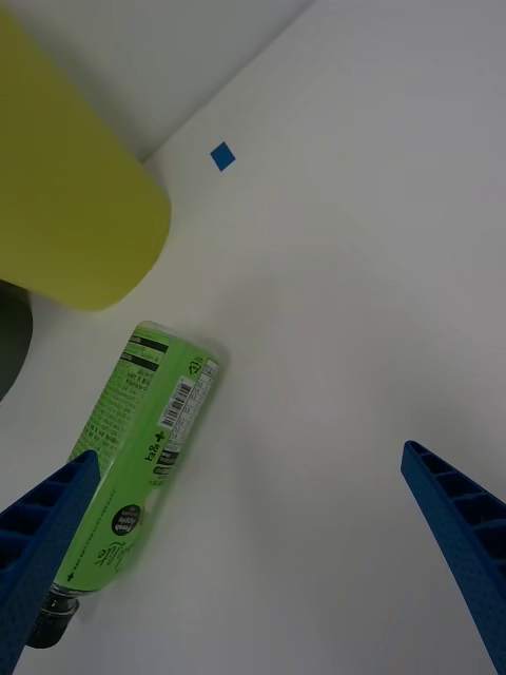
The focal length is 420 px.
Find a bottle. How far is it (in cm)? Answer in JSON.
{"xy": [147, 443], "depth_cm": 25.1}
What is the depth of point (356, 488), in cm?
22.3
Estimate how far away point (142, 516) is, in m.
0.260
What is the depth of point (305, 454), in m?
0.246
